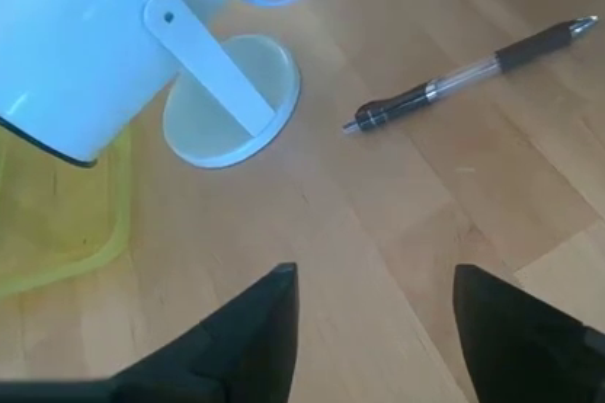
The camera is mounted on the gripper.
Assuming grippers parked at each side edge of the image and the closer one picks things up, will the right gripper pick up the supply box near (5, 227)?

No.

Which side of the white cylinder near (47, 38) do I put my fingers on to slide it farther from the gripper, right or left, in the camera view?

Right.

